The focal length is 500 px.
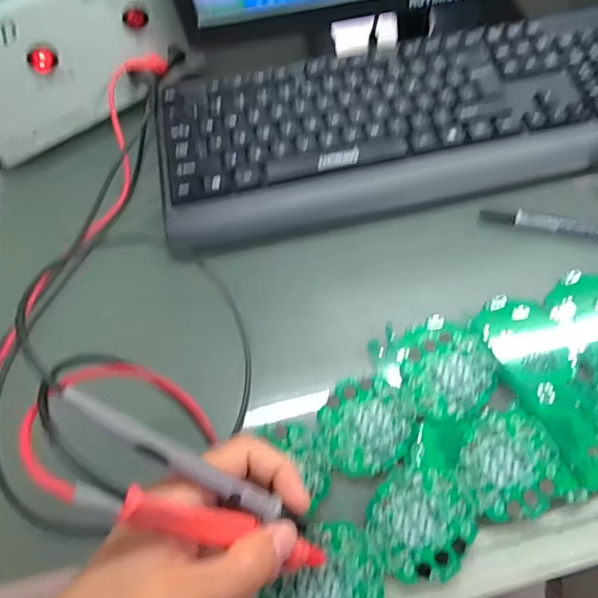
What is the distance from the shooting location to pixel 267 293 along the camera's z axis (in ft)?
1.23

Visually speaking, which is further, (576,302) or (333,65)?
(333,65)

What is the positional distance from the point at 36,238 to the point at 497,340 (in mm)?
385

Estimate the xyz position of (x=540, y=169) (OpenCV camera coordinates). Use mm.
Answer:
(195, -105, 376)

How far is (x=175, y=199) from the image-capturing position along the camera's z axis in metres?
0.39

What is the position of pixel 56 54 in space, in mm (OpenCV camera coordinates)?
(-190, -196, 417)

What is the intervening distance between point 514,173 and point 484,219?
0.151ft

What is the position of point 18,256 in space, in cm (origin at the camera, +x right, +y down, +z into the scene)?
(-22.4, -3.8, 44.6)

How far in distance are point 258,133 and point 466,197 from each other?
175 mm

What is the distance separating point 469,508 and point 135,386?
19.7cm

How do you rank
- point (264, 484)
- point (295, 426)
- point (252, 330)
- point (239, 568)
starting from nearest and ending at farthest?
point (239, 568) → point (264, 484) → point (295, 426) → point (252, 330)

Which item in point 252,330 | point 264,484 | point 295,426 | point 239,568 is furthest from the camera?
point 252,330

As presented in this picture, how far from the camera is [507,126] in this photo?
38.4cm

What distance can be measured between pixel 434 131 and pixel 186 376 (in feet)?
0.87

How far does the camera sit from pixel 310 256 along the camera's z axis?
0.39 metres

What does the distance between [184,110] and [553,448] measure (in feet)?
1.22

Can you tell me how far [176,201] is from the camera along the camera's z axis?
1.290 feet

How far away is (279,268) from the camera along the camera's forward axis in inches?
14.97

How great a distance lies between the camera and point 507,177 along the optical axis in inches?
14.87

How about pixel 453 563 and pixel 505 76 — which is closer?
pixel 453 563

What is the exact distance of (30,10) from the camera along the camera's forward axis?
0.39 m

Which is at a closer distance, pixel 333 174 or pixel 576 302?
pixel 576 302

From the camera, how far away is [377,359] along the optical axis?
1.097 ft
